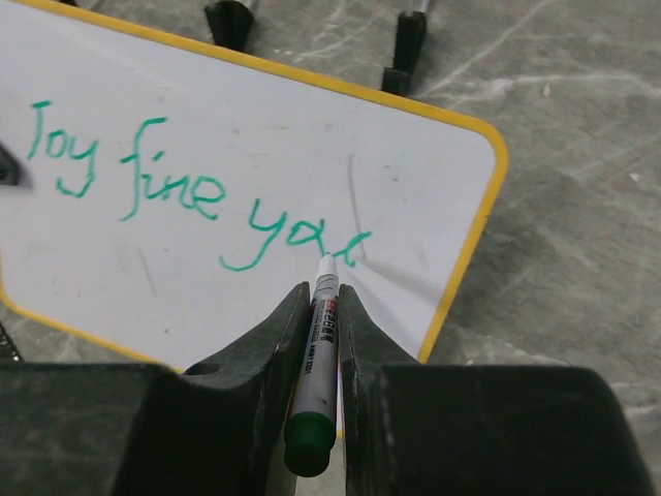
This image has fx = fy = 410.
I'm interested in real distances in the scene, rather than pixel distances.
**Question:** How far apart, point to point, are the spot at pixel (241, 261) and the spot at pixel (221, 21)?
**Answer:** approx. 19.3 centimeters

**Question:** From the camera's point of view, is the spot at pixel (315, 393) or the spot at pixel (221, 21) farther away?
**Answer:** the spot at pixel (221, 21)

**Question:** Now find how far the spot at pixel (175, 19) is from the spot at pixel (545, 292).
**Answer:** approx. 38.6 centimeters

